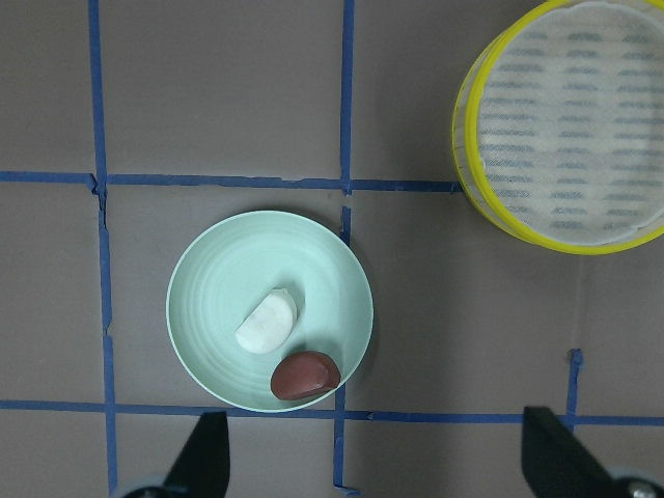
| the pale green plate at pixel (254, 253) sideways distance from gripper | 9.5 centimeters left |
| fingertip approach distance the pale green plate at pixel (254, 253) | 32.2 centimeters |
